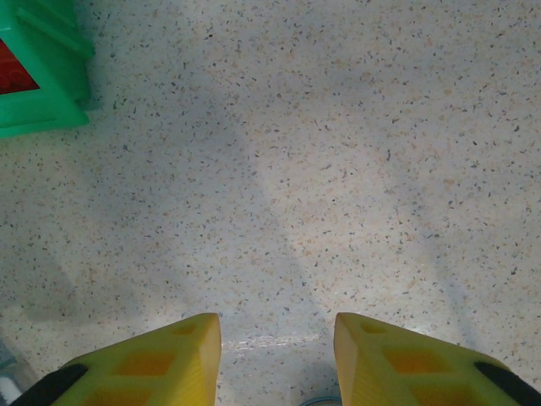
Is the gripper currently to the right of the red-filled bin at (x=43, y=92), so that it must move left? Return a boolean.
True
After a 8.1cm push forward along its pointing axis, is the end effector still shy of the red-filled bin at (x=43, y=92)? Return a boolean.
True
